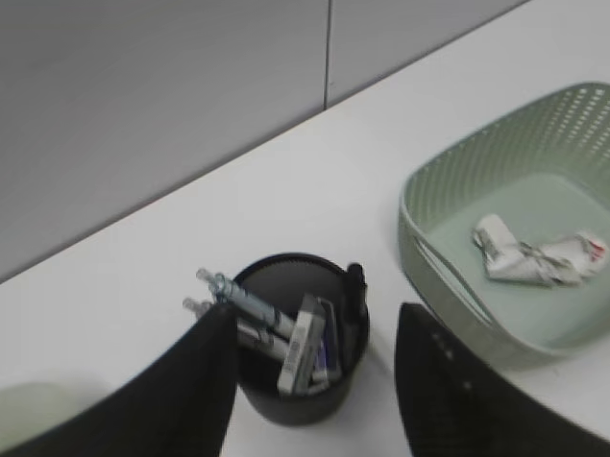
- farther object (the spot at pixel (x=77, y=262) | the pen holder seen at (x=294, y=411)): spot at pixel (x=77, y=262)
